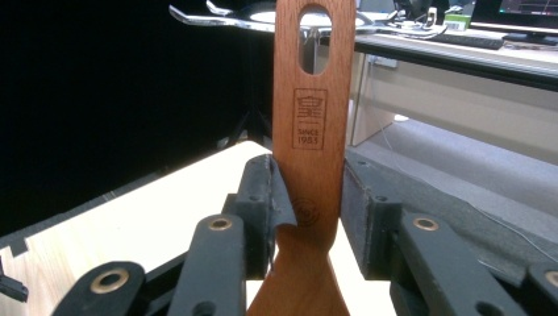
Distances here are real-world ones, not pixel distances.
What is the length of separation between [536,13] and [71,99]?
2.39 metres

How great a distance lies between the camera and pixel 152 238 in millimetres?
518

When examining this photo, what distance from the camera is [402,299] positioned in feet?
0.23

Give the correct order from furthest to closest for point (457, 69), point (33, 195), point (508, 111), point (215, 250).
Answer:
point (508, 111) > point (457, 69) > point (33, 195) > point (215, 250)

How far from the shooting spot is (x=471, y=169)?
6.244 feet

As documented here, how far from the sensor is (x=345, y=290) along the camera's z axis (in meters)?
0.44

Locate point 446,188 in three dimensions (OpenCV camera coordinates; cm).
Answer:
(103.0, 19.1, 174.2)

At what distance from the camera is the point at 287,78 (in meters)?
0.09

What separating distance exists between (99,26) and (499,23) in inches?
86.85

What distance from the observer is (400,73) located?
5.432 ft

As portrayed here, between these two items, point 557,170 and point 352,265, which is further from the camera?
point 557,170

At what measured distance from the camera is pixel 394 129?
2.34 m

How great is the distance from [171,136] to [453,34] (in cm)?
150.3

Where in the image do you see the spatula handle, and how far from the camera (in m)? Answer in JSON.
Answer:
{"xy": [313, 125], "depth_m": 0.093}

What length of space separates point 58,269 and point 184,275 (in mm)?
561

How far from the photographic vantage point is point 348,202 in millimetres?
92

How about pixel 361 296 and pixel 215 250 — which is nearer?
pixel 215 250

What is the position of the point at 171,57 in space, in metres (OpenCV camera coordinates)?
(-0.395, -0.372, 1.055)
